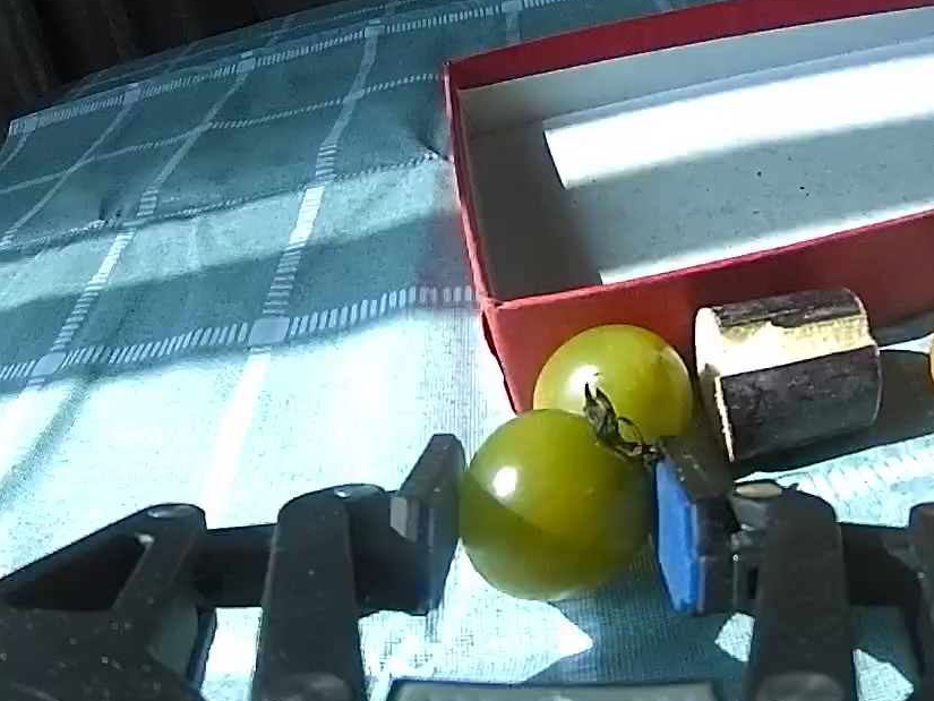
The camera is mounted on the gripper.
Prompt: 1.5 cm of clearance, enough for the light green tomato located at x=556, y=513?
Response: no

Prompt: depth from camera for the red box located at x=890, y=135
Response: From the lens, the red box located at x=890, y=135 is about 29.6 cm away.

